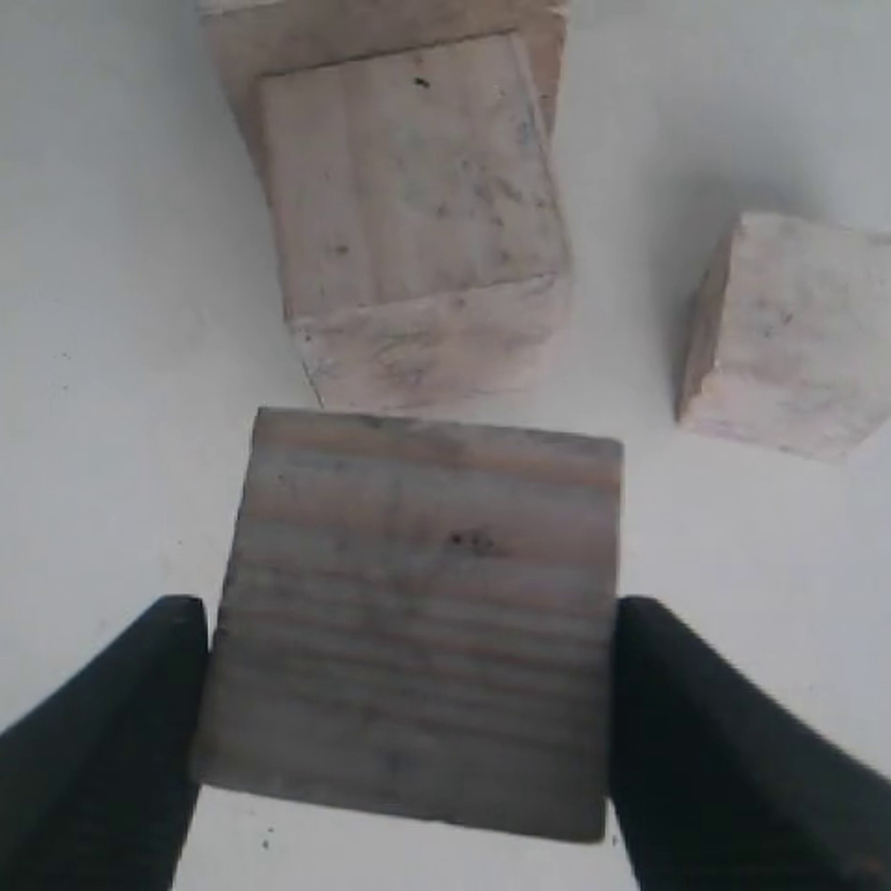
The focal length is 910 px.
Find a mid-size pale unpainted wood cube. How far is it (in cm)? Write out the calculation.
Position in the image: (802, 316)
Opposite edges: (782, 447), (823, 224)
Span in the image = √((823 - 782)² + (447 - 224)²) = 227 px
True span ≈ 5.3 cm
Depth = focal length · true span / span in the image = 910 · 5.3 / 227 = 21.2 cm
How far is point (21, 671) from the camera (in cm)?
22.3
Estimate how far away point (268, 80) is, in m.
0.205
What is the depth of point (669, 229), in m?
0.252
